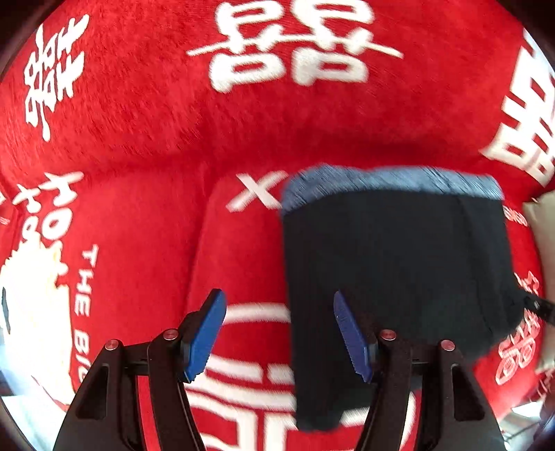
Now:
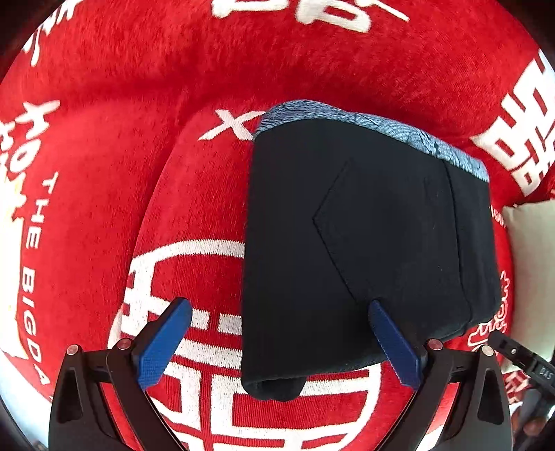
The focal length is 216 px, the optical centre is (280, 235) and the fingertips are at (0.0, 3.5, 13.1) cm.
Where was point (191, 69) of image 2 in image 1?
[207, 143]
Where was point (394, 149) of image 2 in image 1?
[409, 199]
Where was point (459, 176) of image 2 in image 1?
[473, 206]
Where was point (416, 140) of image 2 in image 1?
[428, 186]
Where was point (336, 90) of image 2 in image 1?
[345, 142]
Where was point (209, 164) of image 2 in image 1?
[242, 234]
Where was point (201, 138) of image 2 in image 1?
[229, 206]
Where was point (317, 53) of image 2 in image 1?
[321, 112]
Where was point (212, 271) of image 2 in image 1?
[261, 334]
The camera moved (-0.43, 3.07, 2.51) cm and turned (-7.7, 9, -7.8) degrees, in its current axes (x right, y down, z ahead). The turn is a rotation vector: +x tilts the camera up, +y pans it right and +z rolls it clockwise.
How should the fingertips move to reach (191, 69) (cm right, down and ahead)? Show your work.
In image 1: (207, 143)
Lens distortion: too large to triangulate
Depth by eye ≈ 16.3 cm
Right of the camera ≈ -9.4 cm
Down from the camera ≈ -17.6 cm
From the fingertips = (right, down, depth) - fingertips = (-9.4, -17.6, 16.3) - (0.0, 3.5, 13.1) = (-9.4, -21.1, 3.2) cm
Is that point where the fingertips would close? no
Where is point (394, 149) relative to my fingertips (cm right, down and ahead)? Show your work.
In image 1: (409, 199)
Lens distortion: too large to triangulate
Depth by eye ≈ 14.4 cm
Right of the camera ≈ 9.0 cm
Down from the camera ≈ -6.8 cm
From the fingertips = (right, down, depth) - fingertips = (9.0, -6.8, 14.4) - (0.0, 3.5, 13.1) = (9.0, -10.3, 1.3) cm
Is that point where the fingertips would close? no
